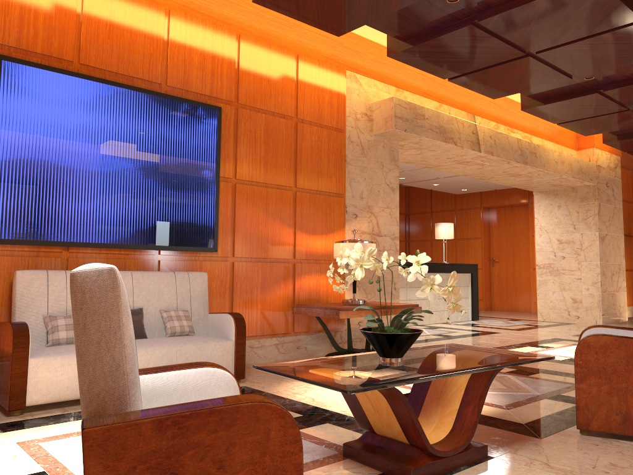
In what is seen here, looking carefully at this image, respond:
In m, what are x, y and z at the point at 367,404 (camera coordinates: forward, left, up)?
(2.73, -0.25, -0.94)

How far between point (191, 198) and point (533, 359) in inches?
134

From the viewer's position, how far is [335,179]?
6.56 metres

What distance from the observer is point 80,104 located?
458cm

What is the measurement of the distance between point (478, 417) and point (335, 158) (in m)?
4.20

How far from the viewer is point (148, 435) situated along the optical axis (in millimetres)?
1354

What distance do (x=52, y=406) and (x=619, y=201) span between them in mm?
11531

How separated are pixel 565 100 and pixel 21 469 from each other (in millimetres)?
7283

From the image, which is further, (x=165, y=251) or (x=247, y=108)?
(x=247, y=108)

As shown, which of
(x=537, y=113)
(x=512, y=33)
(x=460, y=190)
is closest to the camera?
(x=512, y=33)

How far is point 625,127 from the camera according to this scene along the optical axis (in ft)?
28.4

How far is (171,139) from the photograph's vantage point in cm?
511

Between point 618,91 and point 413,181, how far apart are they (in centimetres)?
532

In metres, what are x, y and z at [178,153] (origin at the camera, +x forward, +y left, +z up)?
(5.15, 1.30, 0.58)

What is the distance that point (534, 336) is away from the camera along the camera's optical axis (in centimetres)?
838

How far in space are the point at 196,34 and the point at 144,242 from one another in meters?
2.13

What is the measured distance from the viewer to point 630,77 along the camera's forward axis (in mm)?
6741

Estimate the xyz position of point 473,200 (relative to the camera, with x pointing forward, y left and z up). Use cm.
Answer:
(1449, -416, 39)

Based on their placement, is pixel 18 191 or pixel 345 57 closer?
pixel 18 191

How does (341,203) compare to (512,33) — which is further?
(341,203)

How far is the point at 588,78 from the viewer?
685 cm

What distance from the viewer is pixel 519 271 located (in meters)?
13.8

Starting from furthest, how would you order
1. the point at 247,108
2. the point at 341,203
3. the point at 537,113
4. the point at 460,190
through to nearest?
the point at 460,190, the point at 537,113, the point at 341,203, the point at 247,108
